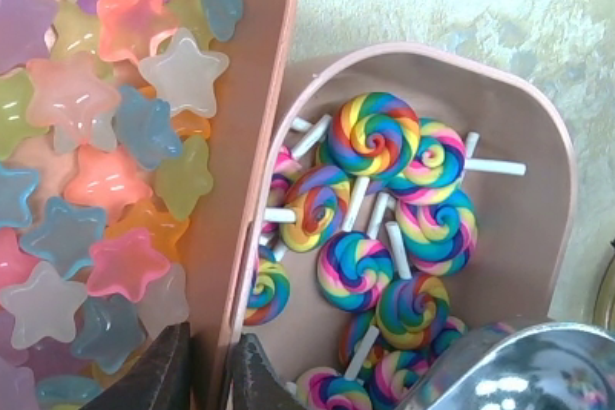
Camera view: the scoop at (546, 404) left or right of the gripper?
Right.
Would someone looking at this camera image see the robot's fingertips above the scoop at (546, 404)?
Yes.
